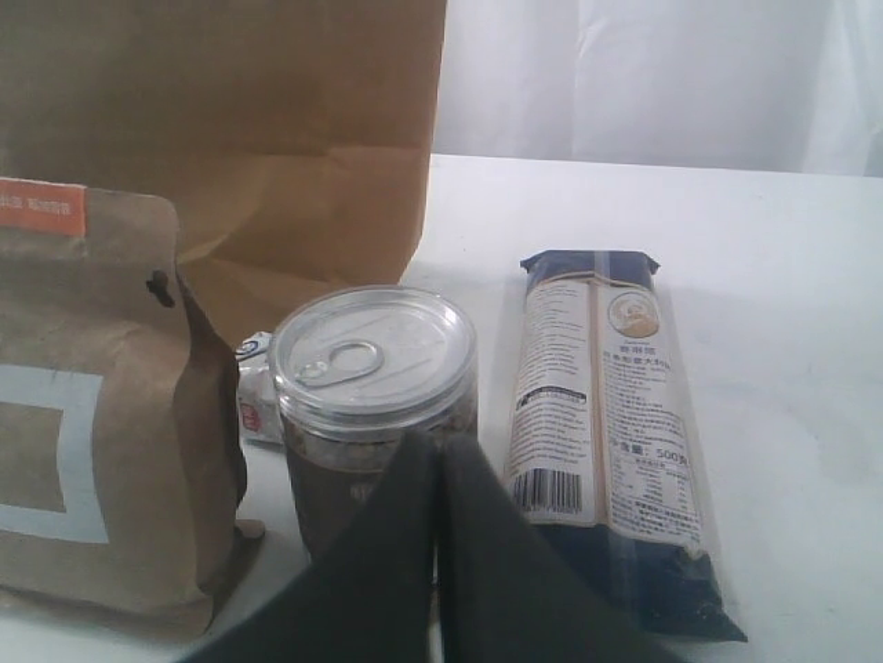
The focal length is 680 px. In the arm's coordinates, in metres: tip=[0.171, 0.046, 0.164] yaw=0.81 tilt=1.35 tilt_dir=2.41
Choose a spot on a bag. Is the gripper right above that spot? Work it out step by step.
Bag: at (124, 466)
Where the gripper would land: below the image
Offset right in the image ≈ -0.121 m
Offset up in the image ≈ 0.094 m
Image right, in the arm's axes = (cos(yaw), sin(yaw)) = (cos(0.81), sin(0.81)) = (0.689, 0.724)
Image up, in the arm's axes = (-sin(yaw), cos(yaw)) = (-0.724, 0.689)
Move = offset right × image right + offset up × image up = -0.121 × (0.689, 0.724) + 0.094 × (-0.724, 0.689) = (-0.151, -0.023) m
New position = tip + move = (0.171, 0.046) + (-0.151, -0.023) = (0.020, 0.023) m
Distance to move = √((-0.151)² + (-0.023)²) = 0.153 m
Lined up (within 0.02 m)? 0.153 ≥ 0.02, so no
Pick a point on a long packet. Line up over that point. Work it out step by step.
Long packet: at (599, 468)
Where the gripper would land: below the image
Offset right in the image ≈ 0.065 m
Offset up in the image ≈ 0.143 m
Image right, in the arm's axes = (cos(yaw), sin(yaw)) = (cos(0.81), sin(0.81)) = (0.689, 0.724)
Image up, in the arm's axes = (-sin(yaw), cos(yaw)) = (-0.724, 0.689)
Move = offset right × image right + offset up × image up = 0.065 × (0.689, 0.724) + 0.143 × (-0.724, 0.689) = (-0.059, 0.146) m
New position = tip + move = (0.171, 0.046) + (-0.059, 0.146) = (0.112, 0.192) m
Distance to move = √((-0.059)² + 0.146²) = 0.157 m
Lined up before moving (within 0.02 m)? 0.157 ≥ 0.02, so no
